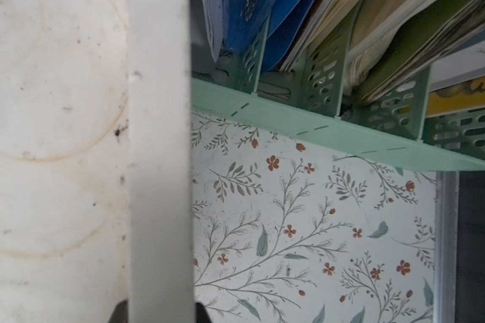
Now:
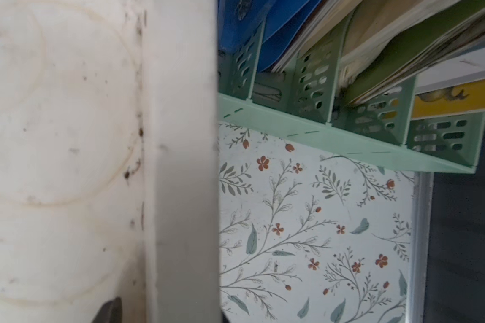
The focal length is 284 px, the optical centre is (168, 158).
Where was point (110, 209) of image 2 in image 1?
[100, 166]
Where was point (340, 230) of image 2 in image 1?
[357, 233]
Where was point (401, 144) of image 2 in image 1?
[417, 138]
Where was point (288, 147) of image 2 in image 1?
[299, 147]
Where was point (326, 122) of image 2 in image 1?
[336, 116]
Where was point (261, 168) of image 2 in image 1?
[270, 167]
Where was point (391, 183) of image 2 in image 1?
[411, 185]
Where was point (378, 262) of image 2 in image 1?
[400, 269]
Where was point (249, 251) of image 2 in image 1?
[260, 253]
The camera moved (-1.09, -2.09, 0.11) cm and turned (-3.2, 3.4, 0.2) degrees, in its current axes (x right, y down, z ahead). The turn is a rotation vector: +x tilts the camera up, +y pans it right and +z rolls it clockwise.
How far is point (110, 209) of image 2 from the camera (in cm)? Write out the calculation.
In image 1: (100, 166)
Lens distortion: small
Corrected for the turn = (100, 166) rotated by (3.2, -3.4, -0.2) degrees = (82, 150)
Shift in y = 150 - 209 = -59 px
Pixels from centre = 150 - 158 = -8 px
Depth = (focal length * move down - pixels from centre * move ahead) / shift = (284 * (-2.09) - (-8) * 0.11) / (-59) = (-593.56 - (-0.88)) / (-59) = -592.68 / (-59) = 10.0 cm
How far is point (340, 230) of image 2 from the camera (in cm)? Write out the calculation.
In image 1: (357, 233)
Lens distortion: small, but non-square pixels can throw off triangulation
Depth by eye ~ 37.0 cm
